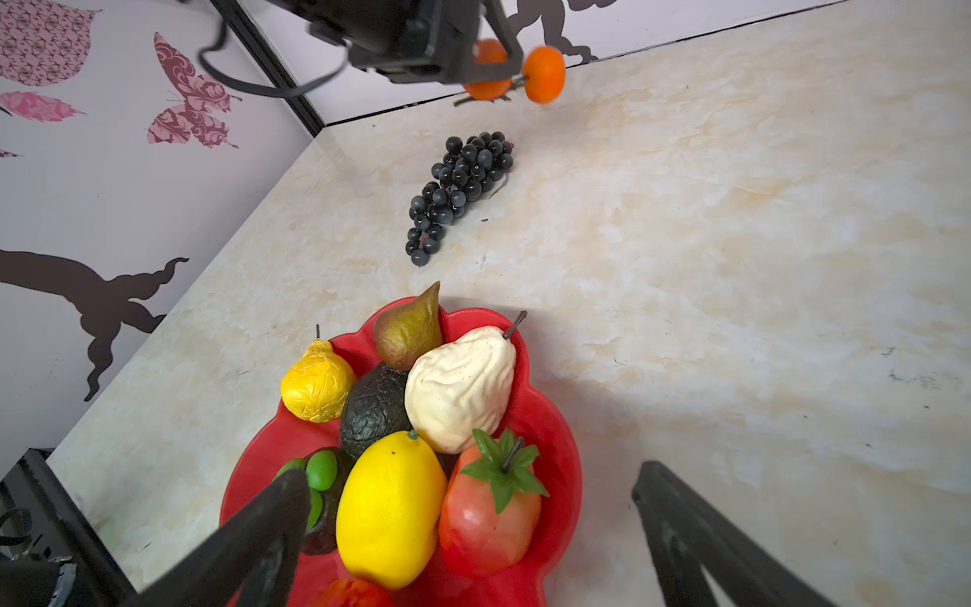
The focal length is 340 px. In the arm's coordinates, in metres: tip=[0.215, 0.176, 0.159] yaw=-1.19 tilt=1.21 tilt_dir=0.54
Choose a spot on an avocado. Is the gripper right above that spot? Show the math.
Avocado: pixel (373, 410)
Where the gripper would land: (555, 538)
Gap right in the image ≈ -0.116 m
Gap up in the image ≈ 0.074 m
Image right, in the arm's axes = (cos(yaw), sin(yaw)) = (cos(-1.19), sin(-1.19)) = (0.372, -0.928)
Image up, in the arm's axes = (-sin(yaw), cos(yaw)) = (0.928, 0.372)
Move = gap right × image right + gap up × image up = -0.116 × (0.372, -0.928) + 0.074 × (0.928, 0.372) = (0.026, 0.135) m
New position = tip + move = (0.215, 0.176) + (0.026, 0.135) = (0.241, 0.311) m
Distance to move = √(0.026² + 0.135²) = 0.137 m
Lined up (within 0.02 m)? 0.137 ≥ 0.02, so no
